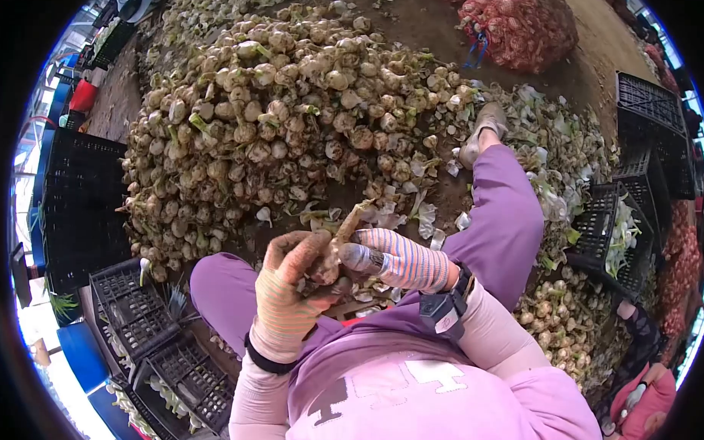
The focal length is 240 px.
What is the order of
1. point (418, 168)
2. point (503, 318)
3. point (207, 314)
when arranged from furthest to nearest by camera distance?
point (418, 168) > point (207, 314) > point (503, 318)

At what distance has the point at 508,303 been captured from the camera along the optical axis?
25.5cm

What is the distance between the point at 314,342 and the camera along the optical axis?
1.222 feet

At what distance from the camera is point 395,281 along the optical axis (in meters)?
0.225

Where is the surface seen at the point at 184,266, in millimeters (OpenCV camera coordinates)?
(-523, 138, 581)

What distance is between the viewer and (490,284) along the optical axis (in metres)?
0.266

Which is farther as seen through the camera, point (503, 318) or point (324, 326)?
point (324, 326)

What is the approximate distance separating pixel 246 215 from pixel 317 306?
1.686 ft

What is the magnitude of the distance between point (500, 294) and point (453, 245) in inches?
4.59

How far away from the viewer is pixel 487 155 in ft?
1.442

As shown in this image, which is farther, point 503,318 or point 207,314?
point 207,314

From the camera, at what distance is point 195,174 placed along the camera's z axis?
0.446 m

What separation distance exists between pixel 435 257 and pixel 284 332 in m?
0.181

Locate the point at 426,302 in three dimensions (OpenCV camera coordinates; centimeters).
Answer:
(7.6, 8.5, 22.3)

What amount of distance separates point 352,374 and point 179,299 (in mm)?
647

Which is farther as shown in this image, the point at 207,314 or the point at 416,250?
the point at 207,314

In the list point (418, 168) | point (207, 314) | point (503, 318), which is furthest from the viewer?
point (418, 168)

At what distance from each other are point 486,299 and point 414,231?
0.373 m

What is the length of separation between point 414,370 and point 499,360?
121 mm

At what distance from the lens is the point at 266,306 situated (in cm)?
20.5

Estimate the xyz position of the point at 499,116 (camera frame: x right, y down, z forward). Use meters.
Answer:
(0.421, -0.306, 0.532)

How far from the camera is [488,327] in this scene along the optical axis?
23.0cm

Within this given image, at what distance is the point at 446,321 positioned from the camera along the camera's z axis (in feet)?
0.693
